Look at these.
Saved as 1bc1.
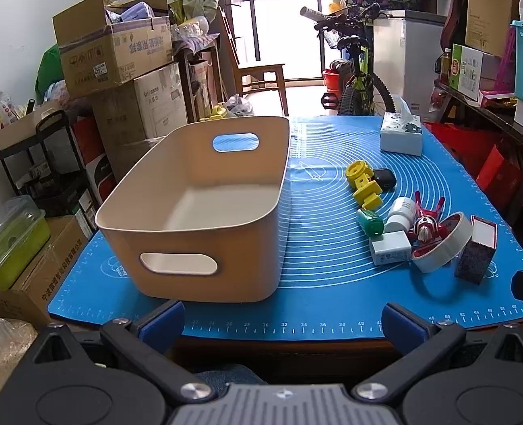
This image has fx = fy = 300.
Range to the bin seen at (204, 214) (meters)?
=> approximately 0.466 m
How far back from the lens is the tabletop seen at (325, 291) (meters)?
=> approximately 0.317 m
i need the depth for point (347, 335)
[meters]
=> approximately 0.266 m
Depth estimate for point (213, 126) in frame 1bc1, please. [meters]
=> approximately 0.491 m
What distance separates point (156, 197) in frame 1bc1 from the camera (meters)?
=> approximately 0.422 m
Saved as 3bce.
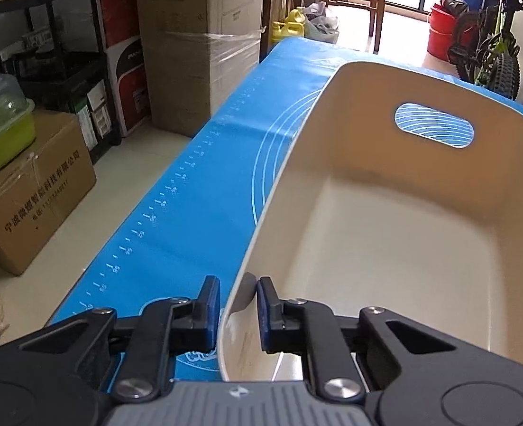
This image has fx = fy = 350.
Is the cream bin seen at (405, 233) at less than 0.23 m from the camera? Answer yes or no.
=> no
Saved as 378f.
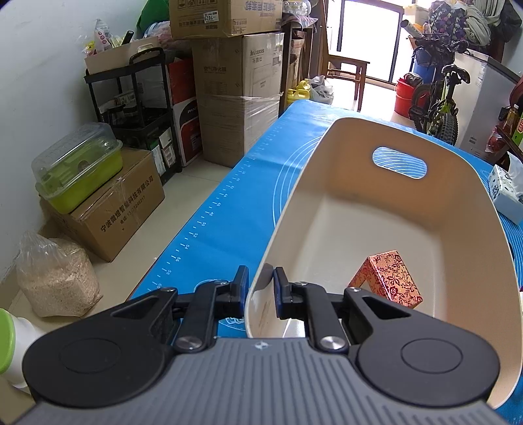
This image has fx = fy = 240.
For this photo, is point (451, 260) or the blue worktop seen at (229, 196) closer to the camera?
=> point (451, 260)
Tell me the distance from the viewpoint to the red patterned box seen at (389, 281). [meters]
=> approximately 0.170 m
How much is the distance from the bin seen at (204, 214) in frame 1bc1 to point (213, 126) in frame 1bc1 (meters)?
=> approximately 0.150 m
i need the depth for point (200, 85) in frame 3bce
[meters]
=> approximately 0.971 m
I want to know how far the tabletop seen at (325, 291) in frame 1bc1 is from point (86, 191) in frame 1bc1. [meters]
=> approximately 1.169 m
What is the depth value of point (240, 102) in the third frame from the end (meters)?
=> approximately 1.982 m
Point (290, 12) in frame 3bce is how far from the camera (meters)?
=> approximately 1.479 m
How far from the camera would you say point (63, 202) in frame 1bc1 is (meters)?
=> approximately 0.987 m
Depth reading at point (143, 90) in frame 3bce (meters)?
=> approximately 1.072 m
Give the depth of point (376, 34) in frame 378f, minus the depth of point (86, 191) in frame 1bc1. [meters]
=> 0.977 m
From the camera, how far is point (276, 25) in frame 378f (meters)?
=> approximately 0.861 m
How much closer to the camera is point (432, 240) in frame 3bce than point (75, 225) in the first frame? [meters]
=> 0.685 m
